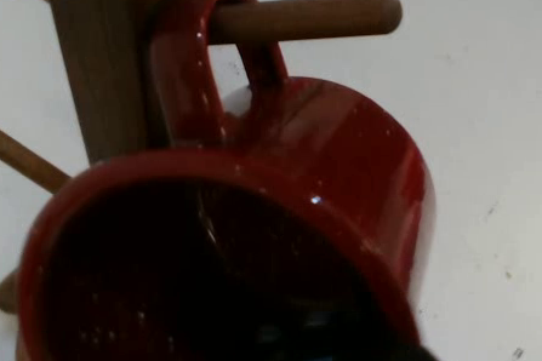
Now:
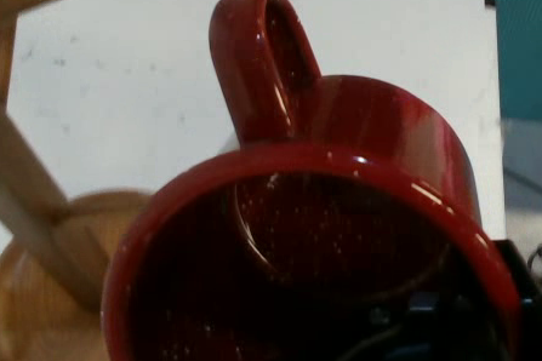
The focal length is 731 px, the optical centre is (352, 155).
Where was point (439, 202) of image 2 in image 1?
moved
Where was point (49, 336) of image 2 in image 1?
hidden
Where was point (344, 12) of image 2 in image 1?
[502, 97]
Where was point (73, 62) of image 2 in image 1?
hidden
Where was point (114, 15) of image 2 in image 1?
hidden
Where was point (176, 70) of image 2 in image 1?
hidden
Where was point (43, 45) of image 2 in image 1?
hidden
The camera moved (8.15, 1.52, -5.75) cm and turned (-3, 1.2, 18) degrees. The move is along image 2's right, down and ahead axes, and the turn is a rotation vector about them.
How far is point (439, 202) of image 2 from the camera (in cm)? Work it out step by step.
Same point in image 1: it moved, so can't triangulate
Depth ≈ 13.9 cm
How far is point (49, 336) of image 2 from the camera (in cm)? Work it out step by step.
Same point in image 1: hidden, so can't triangulate
Depth ≈ 44.2 cm
